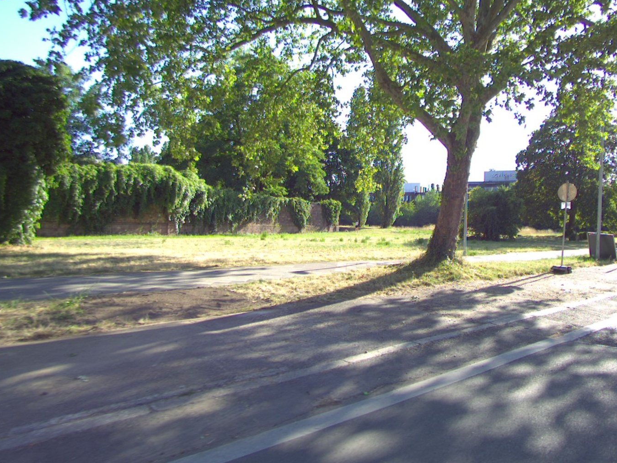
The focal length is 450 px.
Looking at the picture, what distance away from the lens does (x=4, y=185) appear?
1416 cm

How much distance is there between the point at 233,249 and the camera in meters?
18.3

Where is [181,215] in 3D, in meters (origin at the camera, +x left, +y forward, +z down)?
(9.22, 33.86, -1.15)

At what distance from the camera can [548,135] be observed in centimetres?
4905

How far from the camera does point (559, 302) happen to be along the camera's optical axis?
9.03 m

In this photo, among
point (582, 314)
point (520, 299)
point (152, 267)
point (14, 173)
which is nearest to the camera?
point (582, 314)

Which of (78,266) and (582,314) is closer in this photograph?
(582,314)

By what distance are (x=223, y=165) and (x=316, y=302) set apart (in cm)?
3784

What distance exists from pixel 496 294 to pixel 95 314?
7.63 meters

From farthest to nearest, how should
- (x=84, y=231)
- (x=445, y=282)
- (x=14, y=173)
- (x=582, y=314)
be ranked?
(x=84, y=231) > (x=14, y=173) > (x=445, y=282) > (x=582, y=314)

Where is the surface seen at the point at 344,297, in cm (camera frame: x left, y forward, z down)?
(-71, 881, 124)

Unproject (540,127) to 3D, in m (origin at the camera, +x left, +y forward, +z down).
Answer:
(-26.29, 50.00, -11.26)

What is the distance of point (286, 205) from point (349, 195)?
832 inches

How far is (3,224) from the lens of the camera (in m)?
14.2

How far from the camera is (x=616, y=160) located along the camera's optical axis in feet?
147

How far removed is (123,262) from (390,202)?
204ft

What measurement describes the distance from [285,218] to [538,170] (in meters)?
29.4

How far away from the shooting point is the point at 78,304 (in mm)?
7106

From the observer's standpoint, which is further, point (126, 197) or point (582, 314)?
point (126, 197)

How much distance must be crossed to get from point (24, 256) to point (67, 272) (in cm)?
268

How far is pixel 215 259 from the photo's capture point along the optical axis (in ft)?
46.5

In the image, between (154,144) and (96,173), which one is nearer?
(154,144)

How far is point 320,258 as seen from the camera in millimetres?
15359
